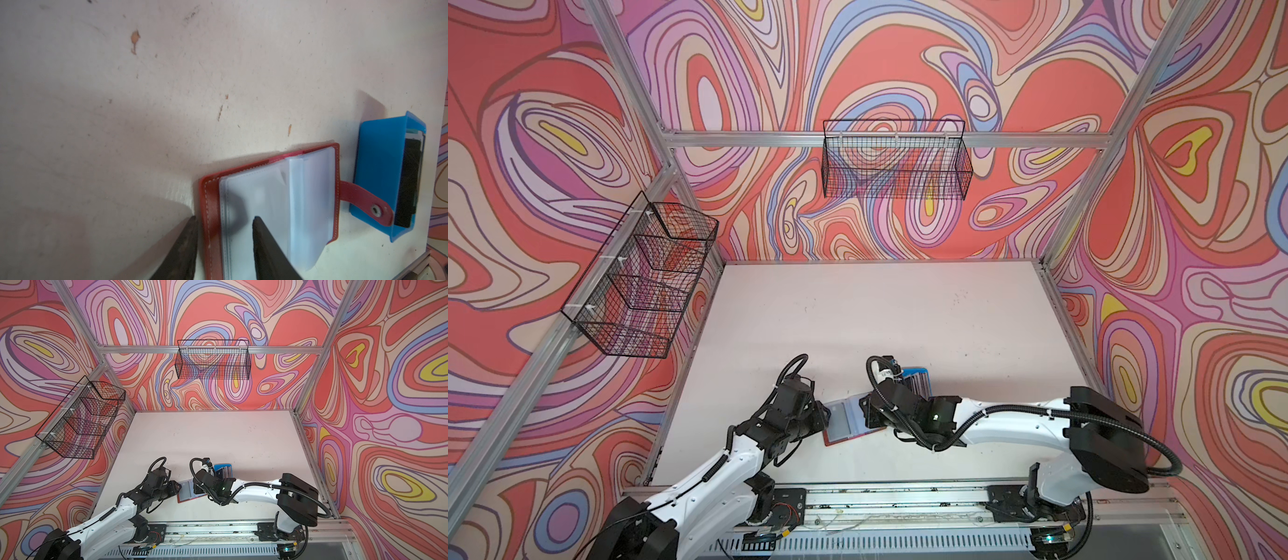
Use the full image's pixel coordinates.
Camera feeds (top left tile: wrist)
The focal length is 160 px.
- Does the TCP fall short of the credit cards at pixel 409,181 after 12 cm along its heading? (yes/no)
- No.
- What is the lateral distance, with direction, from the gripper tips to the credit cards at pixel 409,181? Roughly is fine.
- Estimate: 21 cm right.
